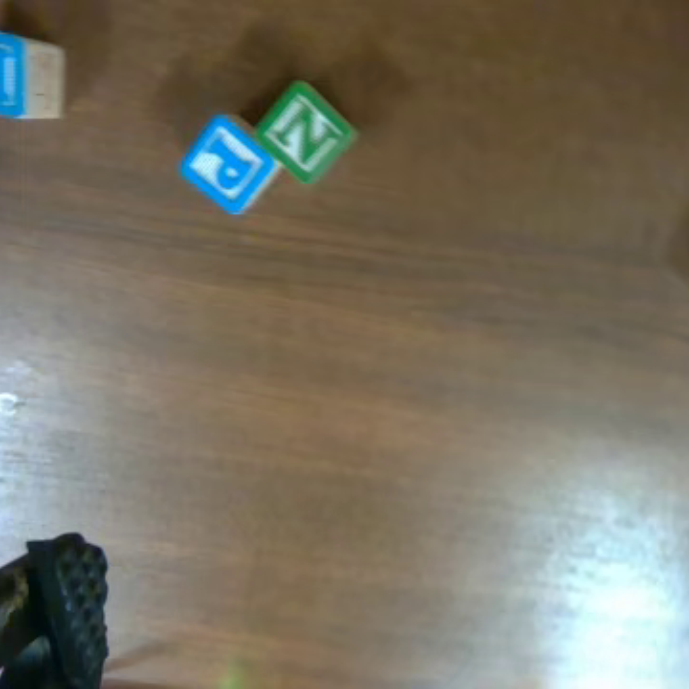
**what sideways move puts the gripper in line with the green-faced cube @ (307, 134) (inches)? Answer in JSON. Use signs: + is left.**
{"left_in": 1.7}

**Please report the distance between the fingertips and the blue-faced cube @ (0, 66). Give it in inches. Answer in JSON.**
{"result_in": 10.2}

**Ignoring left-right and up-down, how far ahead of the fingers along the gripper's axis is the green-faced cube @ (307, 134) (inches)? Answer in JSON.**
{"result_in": 7.7}

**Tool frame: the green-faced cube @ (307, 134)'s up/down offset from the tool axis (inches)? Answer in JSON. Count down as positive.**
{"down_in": -1.5}

